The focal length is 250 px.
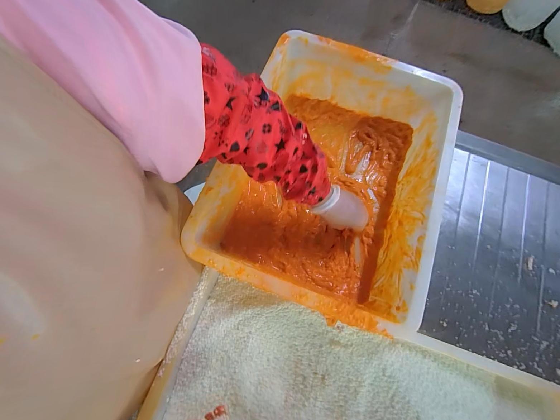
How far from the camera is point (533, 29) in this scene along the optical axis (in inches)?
71.85

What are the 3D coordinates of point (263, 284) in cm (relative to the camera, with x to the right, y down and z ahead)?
(-2.4, 10.9, 37.4)

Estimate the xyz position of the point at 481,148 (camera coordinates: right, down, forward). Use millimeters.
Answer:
(509, -155, 638)

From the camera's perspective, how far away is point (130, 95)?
183 millimetres

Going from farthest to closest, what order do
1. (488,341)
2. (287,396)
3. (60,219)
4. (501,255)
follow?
(501,255), (488,341), (287,396), (60,219)

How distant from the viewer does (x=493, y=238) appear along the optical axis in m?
0.563

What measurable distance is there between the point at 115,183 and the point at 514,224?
760 millimetres

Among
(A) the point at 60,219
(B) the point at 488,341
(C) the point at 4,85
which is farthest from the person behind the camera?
(B) the point at 488,341

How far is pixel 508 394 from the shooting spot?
39.3 centimetres

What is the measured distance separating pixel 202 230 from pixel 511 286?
2.109ft

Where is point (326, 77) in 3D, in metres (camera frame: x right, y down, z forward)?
(0.106, -0.303, 0.580)

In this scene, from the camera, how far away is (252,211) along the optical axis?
1.756 feet

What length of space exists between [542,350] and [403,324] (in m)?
0.385

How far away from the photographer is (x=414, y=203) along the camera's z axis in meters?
0.477

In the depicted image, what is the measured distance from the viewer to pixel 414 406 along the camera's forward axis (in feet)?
1.168

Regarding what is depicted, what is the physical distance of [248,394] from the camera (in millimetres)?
407

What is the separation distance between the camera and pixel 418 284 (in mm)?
386

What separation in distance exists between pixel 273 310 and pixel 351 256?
8.38 inches

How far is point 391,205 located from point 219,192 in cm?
37.5

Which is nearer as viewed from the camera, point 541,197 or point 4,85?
point 4,85

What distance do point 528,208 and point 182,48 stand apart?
0.764m

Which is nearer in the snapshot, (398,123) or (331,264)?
(331,264)

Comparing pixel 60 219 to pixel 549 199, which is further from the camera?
pixel 549 199
